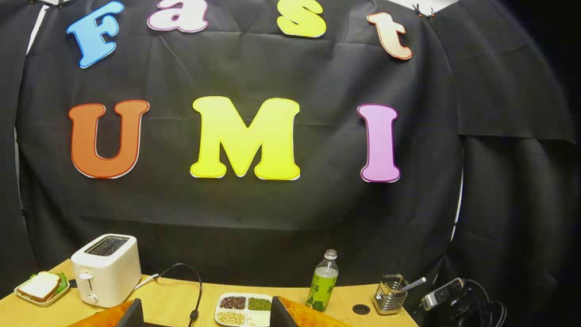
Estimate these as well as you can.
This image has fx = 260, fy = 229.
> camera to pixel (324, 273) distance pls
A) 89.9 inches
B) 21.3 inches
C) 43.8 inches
B
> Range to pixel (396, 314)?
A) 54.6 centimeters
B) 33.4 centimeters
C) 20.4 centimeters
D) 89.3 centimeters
A
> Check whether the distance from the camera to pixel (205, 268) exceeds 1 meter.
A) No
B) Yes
A
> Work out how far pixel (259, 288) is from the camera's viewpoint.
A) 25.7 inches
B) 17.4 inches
A
